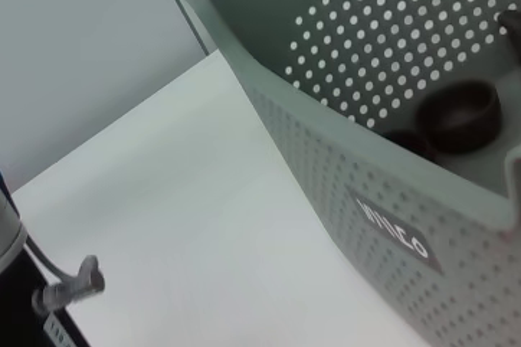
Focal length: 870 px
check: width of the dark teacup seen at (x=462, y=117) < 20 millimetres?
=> No.
